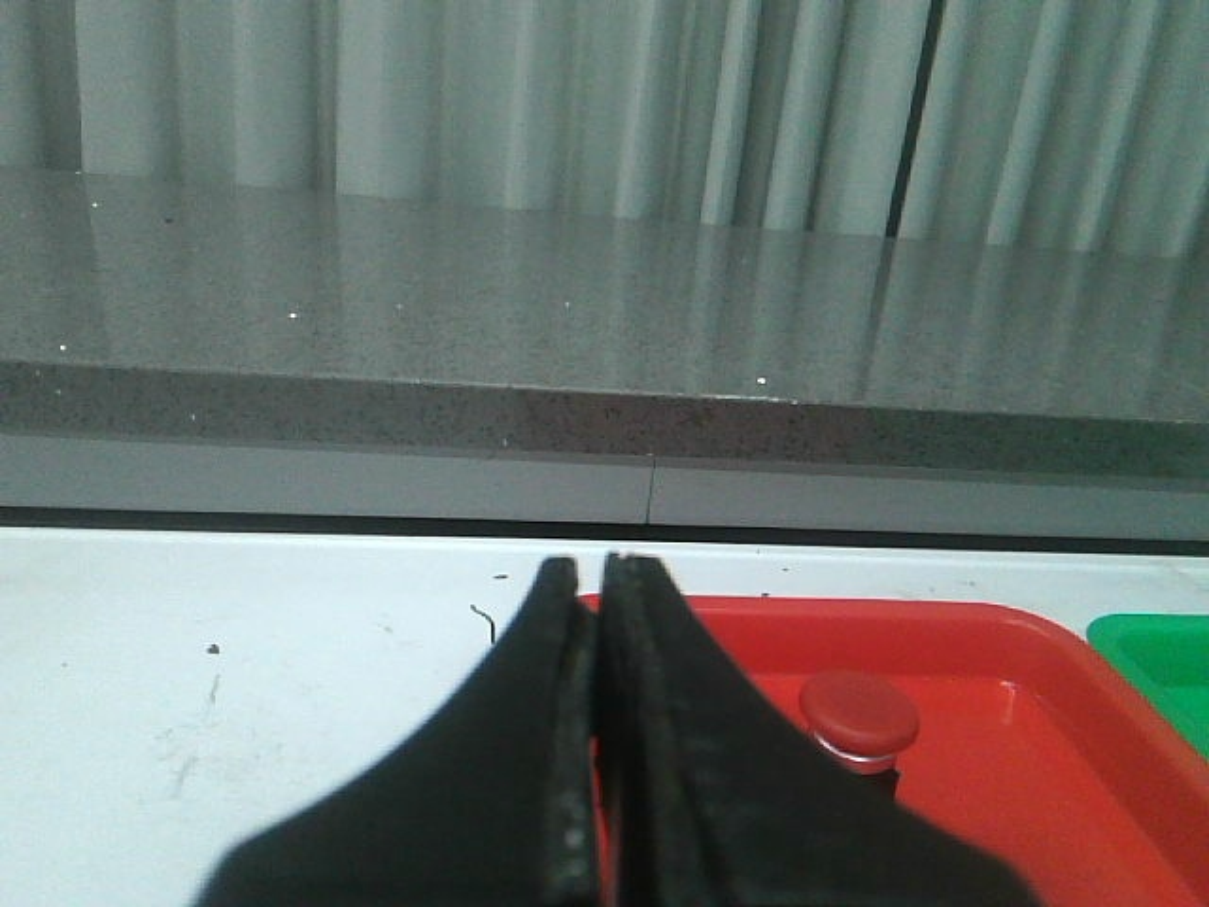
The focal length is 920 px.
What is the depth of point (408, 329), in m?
0.60
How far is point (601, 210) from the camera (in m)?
1.15
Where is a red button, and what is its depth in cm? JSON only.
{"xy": [854, 709], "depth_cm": 30.4}
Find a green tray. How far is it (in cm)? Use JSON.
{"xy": [1160, 650], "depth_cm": 45.7}
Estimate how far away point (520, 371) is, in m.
0.54
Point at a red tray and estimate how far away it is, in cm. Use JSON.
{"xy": [1039, 756], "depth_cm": 40.2}
